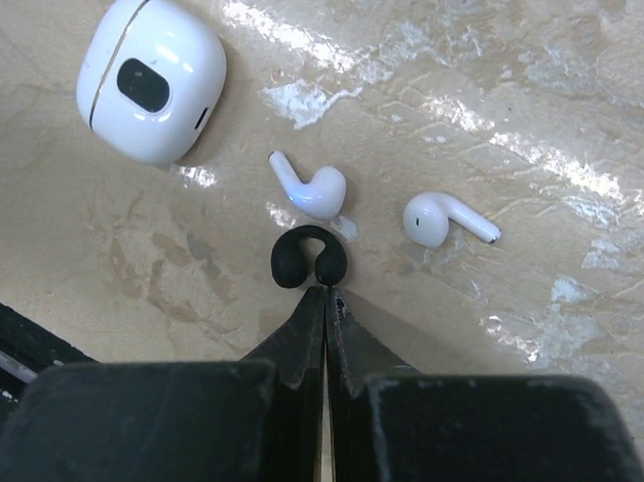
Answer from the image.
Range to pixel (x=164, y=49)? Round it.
about 13 cm

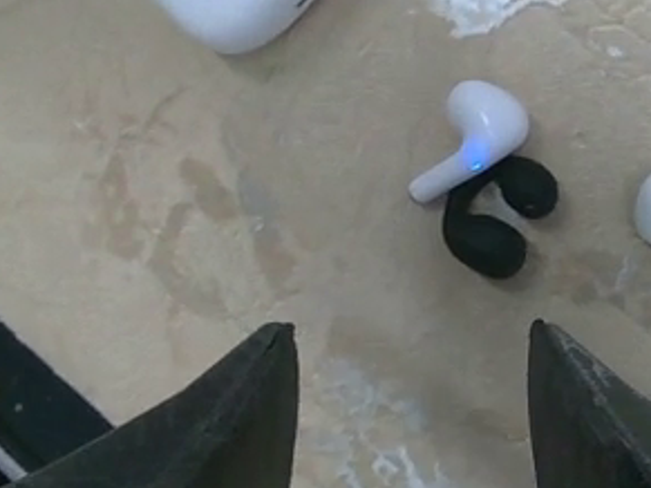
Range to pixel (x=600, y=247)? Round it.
about 19 cm

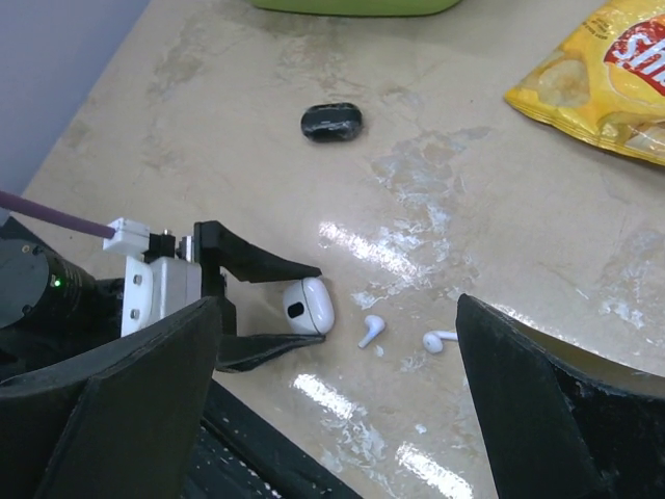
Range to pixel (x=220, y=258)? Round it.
about 31 cm

